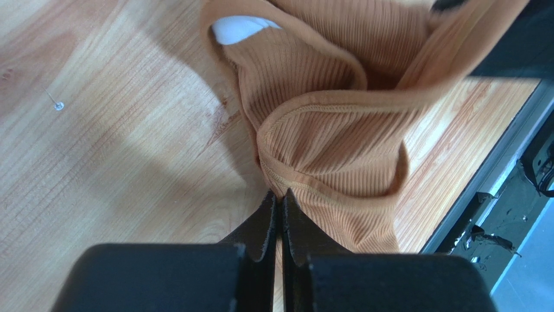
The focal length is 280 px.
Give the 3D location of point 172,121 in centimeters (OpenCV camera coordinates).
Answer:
(-4.7, -1.6, 12.0)

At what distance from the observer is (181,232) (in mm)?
134

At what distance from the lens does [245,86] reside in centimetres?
12.5

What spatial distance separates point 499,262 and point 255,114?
0.338 m

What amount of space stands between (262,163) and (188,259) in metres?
0.098

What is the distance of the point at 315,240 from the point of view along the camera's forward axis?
0.082m

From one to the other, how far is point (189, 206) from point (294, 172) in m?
0.053

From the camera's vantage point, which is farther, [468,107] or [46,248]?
[468,107]

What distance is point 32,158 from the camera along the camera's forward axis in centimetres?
10.1

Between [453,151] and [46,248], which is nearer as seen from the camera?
[46,248]

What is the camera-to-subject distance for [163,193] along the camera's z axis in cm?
12.6

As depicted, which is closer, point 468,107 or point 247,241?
point 247,241

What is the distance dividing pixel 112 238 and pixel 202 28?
97 millimetres

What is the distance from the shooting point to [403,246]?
0.224 metres

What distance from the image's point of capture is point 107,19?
10.1 cm

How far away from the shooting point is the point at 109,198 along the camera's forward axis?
11.6 cm

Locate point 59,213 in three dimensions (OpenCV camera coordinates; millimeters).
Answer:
(-87, 21, 109)
